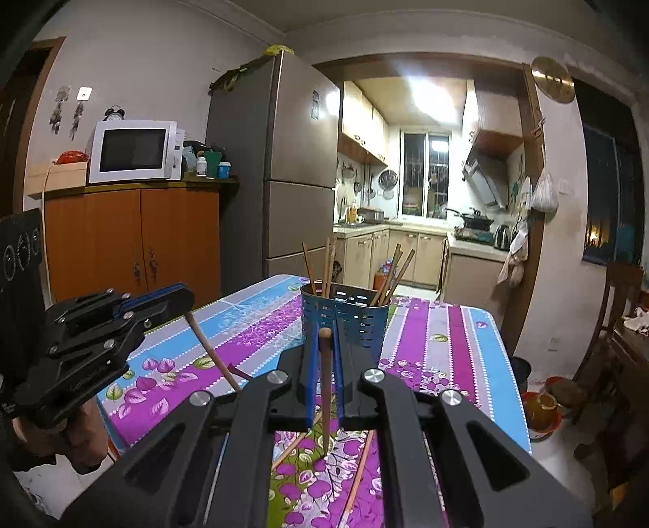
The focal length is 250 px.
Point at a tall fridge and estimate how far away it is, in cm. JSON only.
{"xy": [276, 129], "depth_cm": 95.0}
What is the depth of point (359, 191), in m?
3.385
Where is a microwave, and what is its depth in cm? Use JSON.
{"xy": [129, 149], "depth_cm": 61.3}
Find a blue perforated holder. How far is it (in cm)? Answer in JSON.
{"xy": [366, 321], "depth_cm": 35.8}
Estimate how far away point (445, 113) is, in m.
2.411
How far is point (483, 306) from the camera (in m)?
1.514
